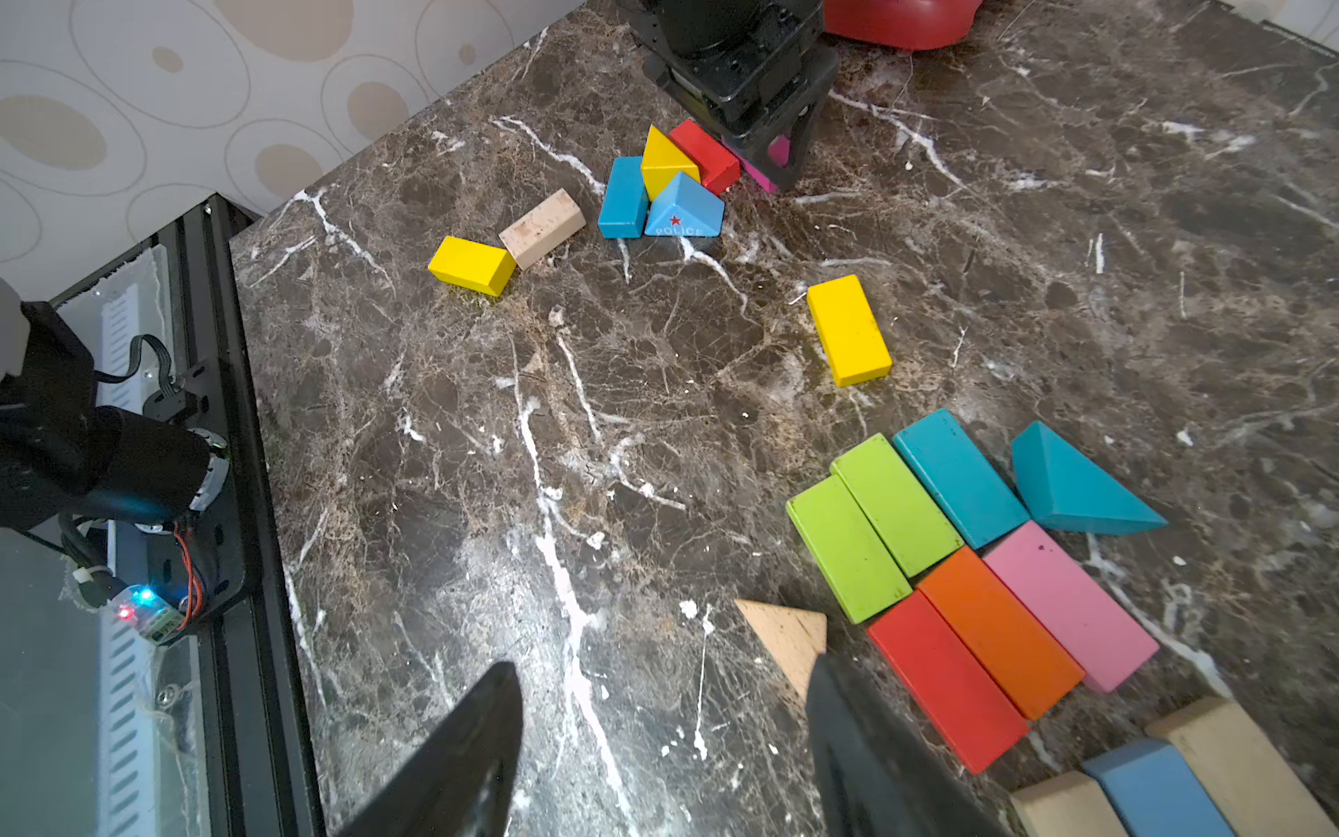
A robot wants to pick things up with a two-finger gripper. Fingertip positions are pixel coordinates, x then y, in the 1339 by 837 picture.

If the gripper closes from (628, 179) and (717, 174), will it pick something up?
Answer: Yes

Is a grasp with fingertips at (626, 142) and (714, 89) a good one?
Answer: No

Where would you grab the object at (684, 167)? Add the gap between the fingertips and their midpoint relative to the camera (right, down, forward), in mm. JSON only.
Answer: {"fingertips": [[633, 197], [702, 158]], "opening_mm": 54, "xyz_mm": [0, -156, 331]}

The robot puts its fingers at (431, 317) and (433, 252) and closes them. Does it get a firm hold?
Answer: No

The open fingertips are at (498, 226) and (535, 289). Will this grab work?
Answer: Yes

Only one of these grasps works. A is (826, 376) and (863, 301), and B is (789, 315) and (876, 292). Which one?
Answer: B

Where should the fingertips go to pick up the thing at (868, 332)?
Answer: [[801, 349], [889, 323]]

